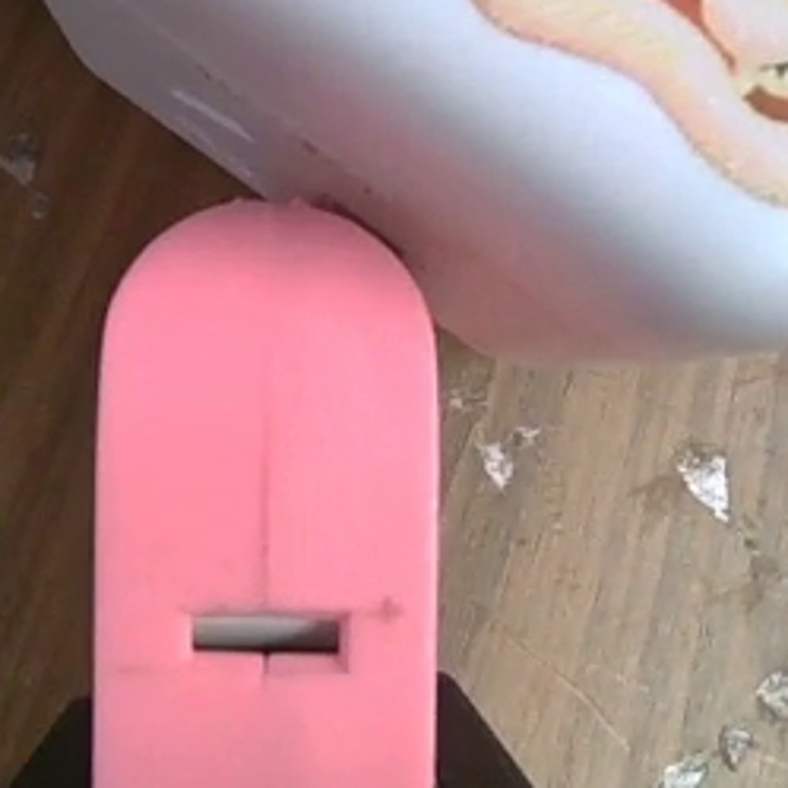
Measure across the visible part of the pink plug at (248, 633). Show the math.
True size ≈ 1.6 cm
Edges: (91, 632), (433, 635)
Size in the image = √((433 − 91)² + (635 − 632)²) = 342 px
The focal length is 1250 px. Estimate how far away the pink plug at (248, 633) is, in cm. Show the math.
Distance = focal length × true size / size in the image = 1250 × 1.6 / 342 = 5.8 cm
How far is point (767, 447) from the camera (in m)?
0.149
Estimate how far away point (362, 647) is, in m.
0.058
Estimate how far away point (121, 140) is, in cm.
14.6
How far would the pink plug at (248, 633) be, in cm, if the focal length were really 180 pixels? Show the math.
Distance = focal length × true size / size in the image = 180 × 1.6 / 342 = 0.8 cm
